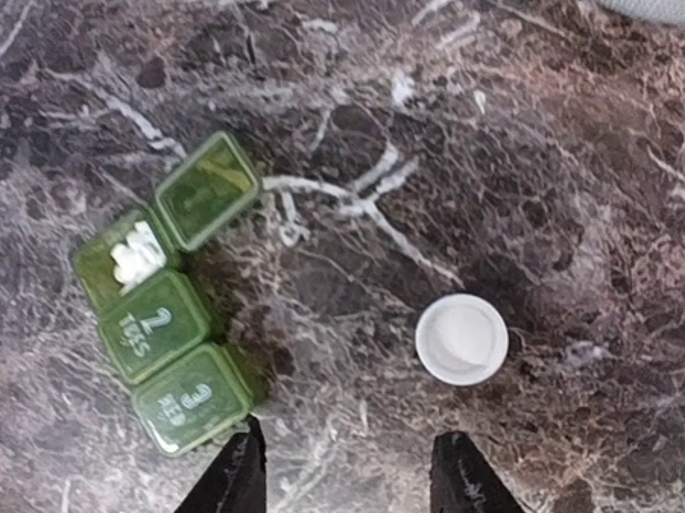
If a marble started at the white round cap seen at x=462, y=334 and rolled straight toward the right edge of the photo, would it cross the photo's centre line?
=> no
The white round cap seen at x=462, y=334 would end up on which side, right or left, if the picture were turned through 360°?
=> right
